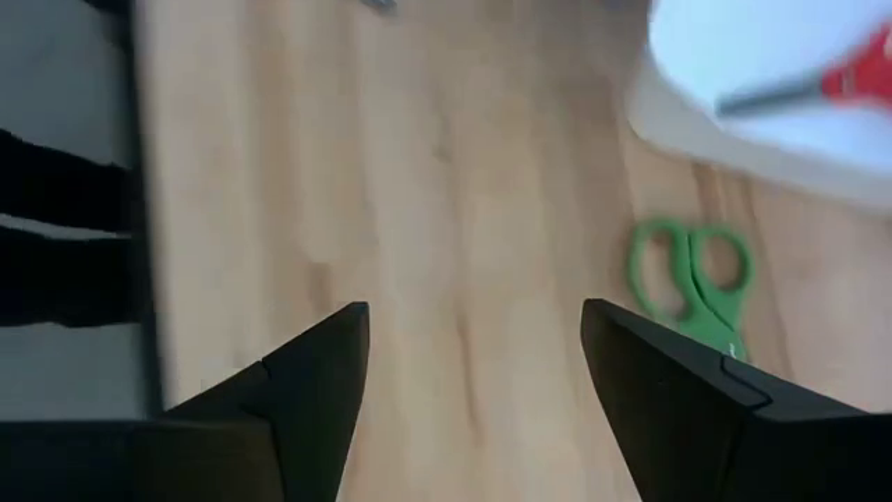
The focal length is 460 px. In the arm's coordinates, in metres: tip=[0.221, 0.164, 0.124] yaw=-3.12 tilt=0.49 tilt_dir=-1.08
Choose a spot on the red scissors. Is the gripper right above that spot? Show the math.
Red scissors: at (856, 81)
Going straight down, the gripper lands at: (525, 301)
Error right in the picture ≈ 0.151 m
Error up in the picture ≈ 0.101 m
Picture right, in the arm's axes = (cos(yaw), sin(yaw)) = (cos(-3.12), sin(-3.12)) = (-1.000, -0.022)
Picture up, in the arm's axes = (-sin(yaw), cos(yaw)) = (0.022, -1.000)
Move = error right × picture right + error up × picture up = 0.151 × (-1.000, -0.022) + 0.101 × (0.022, -1.000) = (-0.149, -0.104) m
Target = tip + move = (0.221, 0.164) + (-0.149, -0.104) = (0.072, 0.060) m
Length of the move = √((-0.149)² + (-0.104)²) = 0.182 m
Lined up (within 0.02 m)? 0.182 ≥ 0.02, so no
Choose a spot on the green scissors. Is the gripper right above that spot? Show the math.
Green scissors: at (707, 322)
Going straight down, the gripper lands at: (525, 301)
Error right in the picture ≈ 0.087 m
Error up in the picture ≈ -0.010 m
Picture right, in the arm's axes = (cos(yaw), sin(yaw)) = (cos(-3.12), sin(-3.12)) = (-1.000, -0.022)
Picture up, in the arm's axes = (-sin(yaw), cos(yaw)) = (0.022, -1.000)
Move = error right × picture right + error up × picture up = 0.087 × (-1.000, -0.022) + (-0.010) × (0.022, -1.000) = (-0.087, 0.008) m
Target = tip + move = (0.221, 0.164) + (-0.087, 0.008) = (0.134, 0.172) m
Length of the move = √((-0.087)² + 0.008²) = 0.087 m
Lined up (within 0.02 m)? 0.087 ≥ 0.02, so no
